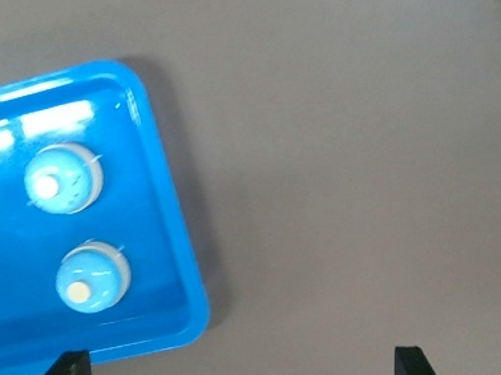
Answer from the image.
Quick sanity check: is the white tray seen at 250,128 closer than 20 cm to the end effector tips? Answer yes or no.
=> I don't see any white tray in this image.
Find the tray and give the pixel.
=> 176,236
